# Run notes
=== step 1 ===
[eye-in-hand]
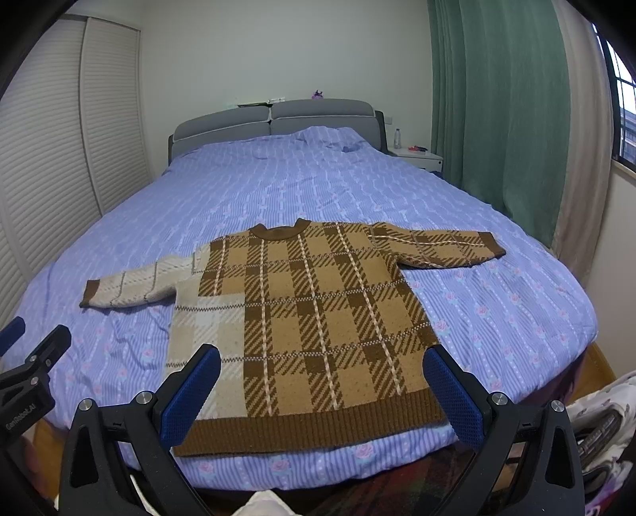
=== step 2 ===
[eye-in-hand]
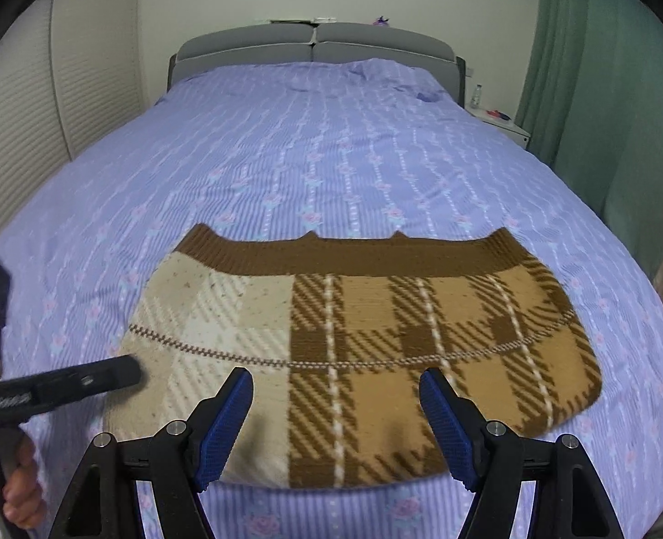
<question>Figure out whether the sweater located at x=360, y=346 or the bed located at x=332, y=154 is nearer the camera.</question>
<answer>sweater</answer>
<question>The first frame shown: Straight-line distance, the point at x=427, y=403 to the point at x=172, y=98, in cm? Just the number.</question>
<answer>278.8</answer>
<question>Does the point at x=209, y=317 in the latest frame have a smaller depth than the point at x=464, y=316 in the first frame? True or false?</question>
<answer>true</answer>
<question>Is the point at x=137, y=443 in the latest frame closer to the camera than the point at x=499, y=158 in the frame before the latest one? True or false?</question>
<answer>true</answer>
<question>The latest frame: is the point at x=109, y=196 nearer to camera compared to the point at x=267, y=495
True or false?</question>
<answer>false</answer>
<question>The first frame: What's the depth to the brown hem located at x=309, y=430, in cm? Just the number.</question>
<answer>23.4</answer>
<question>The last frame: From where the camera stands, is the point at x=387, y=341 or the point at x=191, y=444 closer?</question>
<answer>point at x=191, y=444</answer>
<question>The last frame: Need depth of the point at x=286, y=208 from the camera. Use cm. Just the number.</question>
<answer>33.9</answer>
